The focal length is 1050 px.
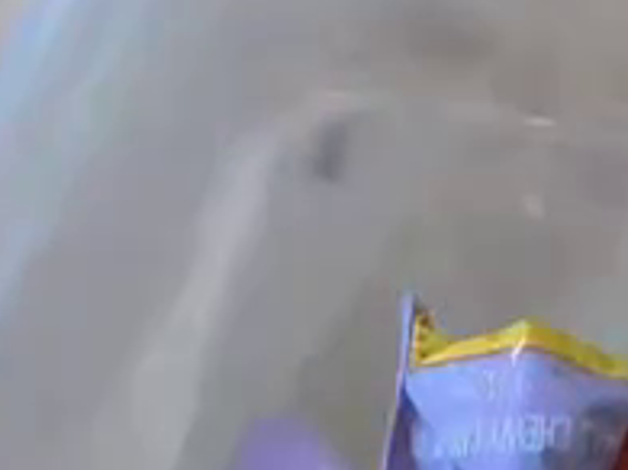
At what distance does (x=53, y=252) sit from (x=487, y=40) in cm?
12.6

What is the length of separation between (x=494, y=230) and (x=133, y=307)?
0.09 metres

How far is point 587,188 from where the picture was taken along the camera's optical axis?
0.25 meters

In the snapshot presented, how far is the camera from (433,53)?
0.28 meters

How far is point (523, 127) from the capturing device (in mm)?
264

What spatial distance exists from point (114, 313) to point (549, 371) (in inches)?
6.28

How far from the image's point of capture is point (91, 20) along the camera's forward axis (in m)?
0.31

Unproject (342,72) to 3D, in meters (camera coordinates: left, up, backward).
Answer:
(-0.009, 0.042, -0.284)

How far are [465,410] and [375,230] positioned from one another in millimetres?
148

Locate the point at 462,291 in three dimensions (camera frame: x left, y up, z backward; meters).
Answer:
(-0.034, -0.013, -0.235)

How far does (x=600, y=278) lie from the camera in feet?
0.76

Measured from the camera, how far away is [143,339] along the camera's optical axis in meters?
0.24

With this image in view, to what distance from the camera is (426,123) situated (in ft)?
0.88

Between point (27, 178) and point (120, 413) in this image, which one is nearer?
point (120, 413)

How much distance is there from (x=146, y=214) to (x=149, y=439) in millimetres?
62

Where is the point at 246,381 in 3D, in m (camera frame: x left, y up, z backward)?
(0.014, -0.032, -0.228)

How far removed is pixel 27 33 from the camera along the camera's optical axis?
30.8 cm

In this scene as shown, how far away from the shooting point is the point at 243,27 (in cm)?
29.9

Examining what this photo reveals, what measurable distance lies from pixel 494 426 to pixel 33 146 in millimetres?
205
